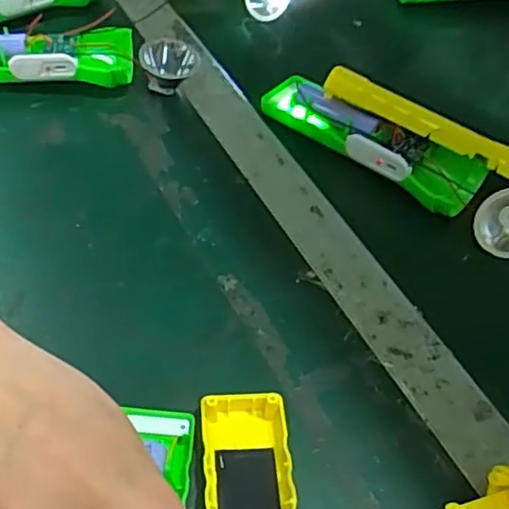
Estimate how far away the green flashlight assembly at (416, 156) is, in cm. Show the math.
Opposite edges: (263, 96), (476, 194)
Real span ≈ 16.5 cm
Span in pixels = √((476 - 263)² + (194 - 96)²) = 234 px
Focal length ≈ 620 px
Distance from the camera = focal length × real span / span in pixels = 620 × 16.5 / 234 = 43.7 cm
